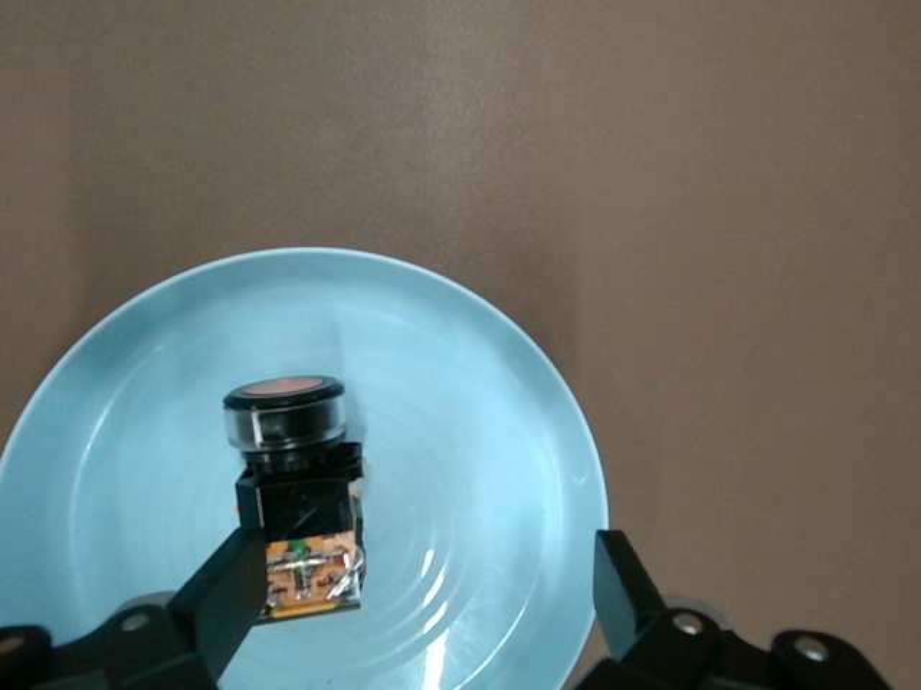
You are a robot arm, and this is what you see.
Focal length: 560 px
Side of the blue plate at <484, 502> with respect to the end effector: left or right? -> Right.
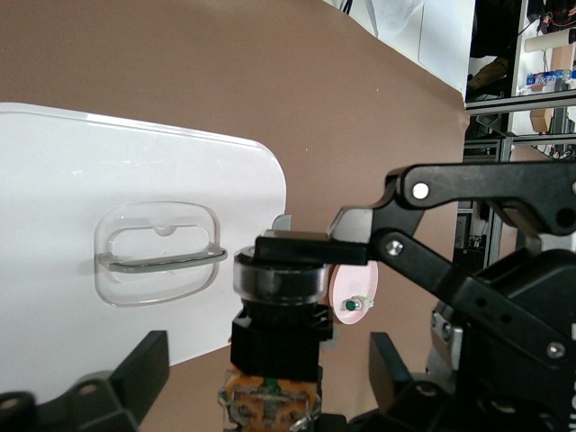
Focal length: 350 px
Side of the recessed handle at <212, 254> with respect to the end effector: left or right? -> Left.
